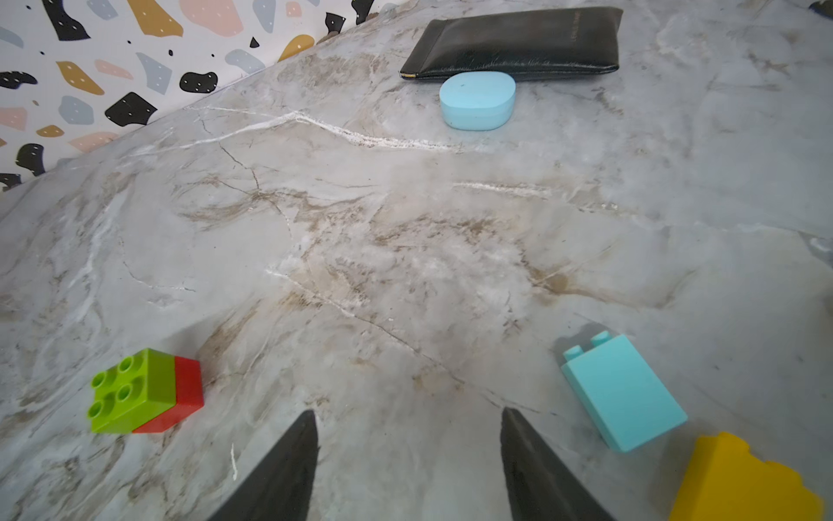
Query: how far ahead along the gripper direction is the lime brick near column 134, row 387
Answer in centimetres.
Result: About 5.2 cm.
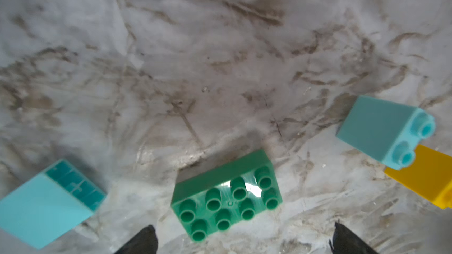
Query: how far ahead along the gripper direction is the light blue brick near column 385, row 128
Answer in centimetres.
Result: About 3.3 cm.
